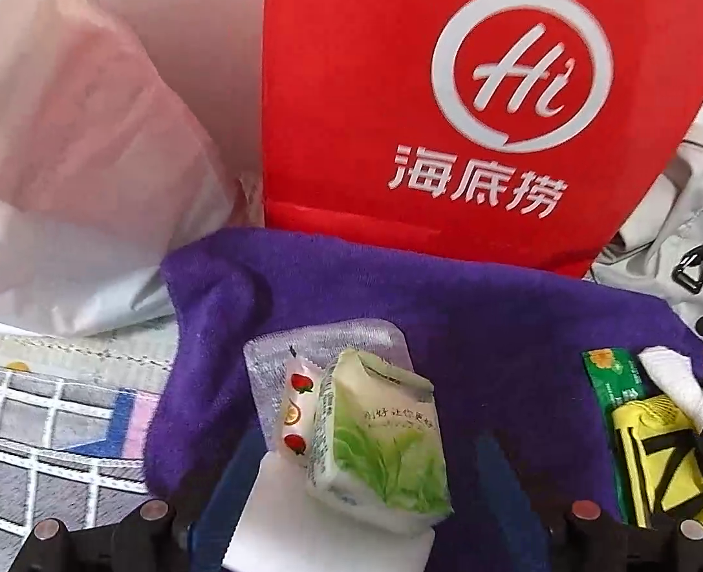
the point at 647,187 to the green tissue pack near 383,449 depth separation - 4.9 centimeters.
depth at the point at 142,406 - 18.6 centimeters.
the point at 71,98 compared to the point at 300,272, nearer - The point at 71,98.
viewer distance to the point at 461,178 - 19.5 centimeters.
